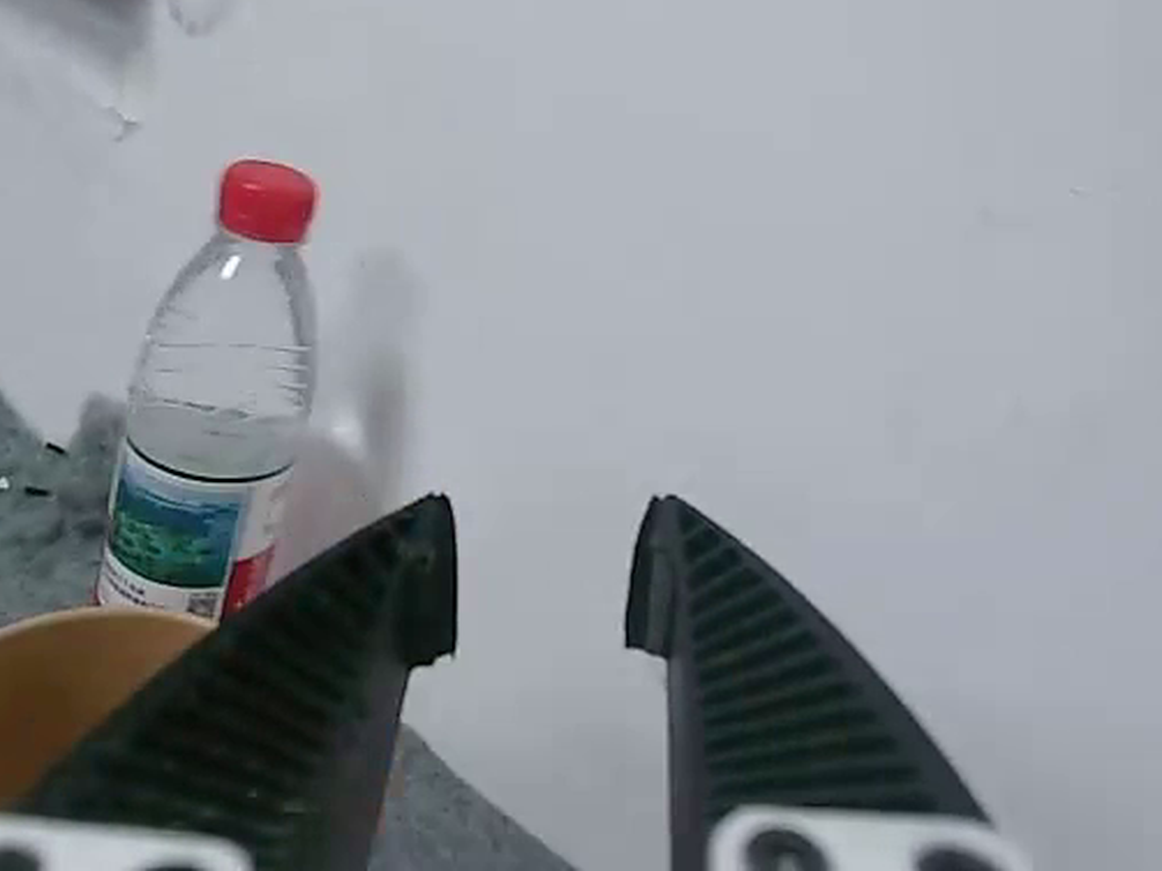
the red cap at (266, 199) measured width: 2.9 centimetres
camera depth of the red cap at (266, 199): 32.1 centimetres
